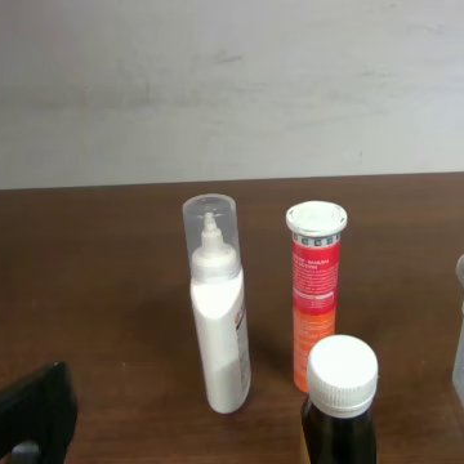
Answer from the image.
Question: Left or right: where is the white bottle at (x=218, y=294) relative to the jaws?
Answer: left

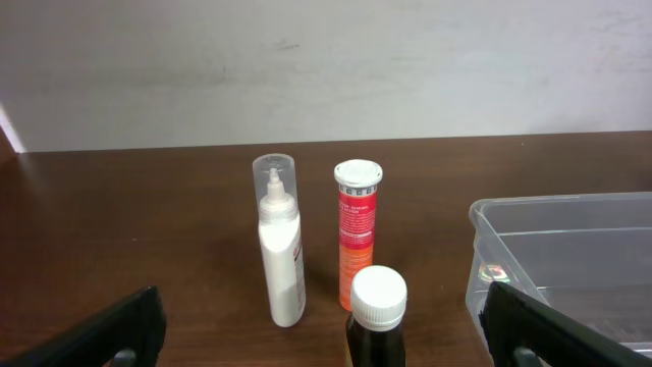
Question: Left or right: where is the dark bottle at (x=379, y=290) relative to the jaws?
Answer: right

